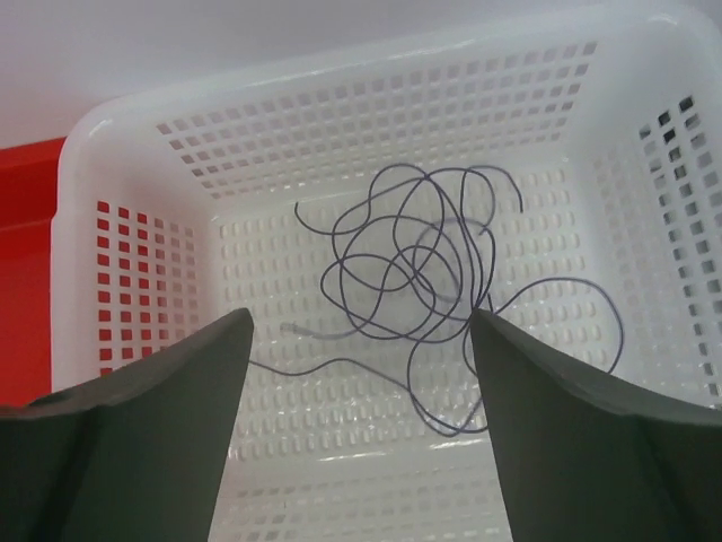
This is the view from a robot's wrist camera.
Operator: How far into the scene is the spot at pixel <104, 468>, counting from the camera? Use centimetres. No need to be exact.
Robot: approximately 7 cm
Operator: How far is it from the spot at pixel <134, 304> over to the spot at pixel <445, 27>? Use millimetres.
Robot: approximately 248 mm
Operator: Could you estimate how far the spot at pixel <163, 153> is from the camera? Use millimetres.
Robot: approximately 277 mm
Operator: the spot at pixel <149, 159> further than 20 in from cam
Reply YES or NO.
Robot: NO
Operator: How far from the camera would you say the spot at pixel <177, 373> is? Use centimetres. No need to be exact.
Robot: approximately 9 cm
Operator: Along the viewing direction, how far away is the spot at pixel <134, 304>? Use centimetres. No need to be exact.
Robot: approximately 26 cm
